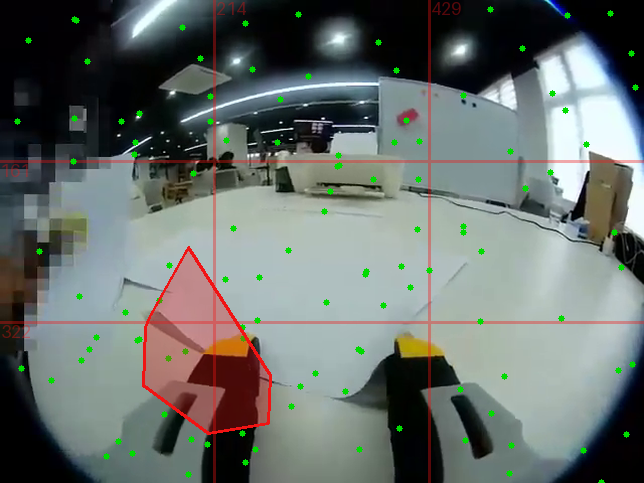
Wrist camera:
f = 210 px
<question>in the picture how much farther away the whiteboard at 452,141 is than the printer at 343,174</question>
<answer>11.4 cm</answer>
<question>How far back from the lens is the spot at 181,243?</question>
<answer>29.8 cm</answer>
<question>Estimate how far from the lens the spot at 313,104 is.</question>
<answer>447.5 cm</answer>
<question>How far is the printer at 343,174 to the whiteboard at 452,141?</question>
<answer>66.6 cm</answer>
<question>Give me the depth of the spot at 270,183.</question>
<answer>368.3 cm</answer>
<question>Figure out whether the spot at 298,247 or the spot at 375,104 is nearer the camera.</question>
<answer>the spot at 298,247</answer>
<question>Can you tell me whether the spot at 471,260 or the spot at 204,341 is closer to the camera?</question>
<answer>the spot at 204,341</answer>
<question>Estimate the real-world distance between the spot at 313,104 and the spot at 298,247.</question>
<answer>548.4 cm</answer>
